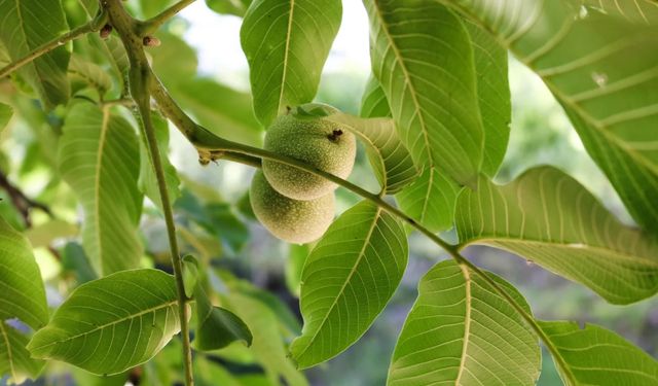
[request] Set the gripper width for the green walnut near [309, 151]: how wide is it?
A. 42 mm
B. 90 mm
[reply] A
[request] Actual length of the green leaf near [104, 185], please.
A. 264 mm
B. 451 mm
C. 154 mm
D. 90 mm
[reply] D
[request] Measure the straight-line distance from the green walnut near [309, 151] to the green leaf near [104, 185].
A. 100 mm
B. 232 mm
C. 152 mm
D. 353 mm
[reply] C
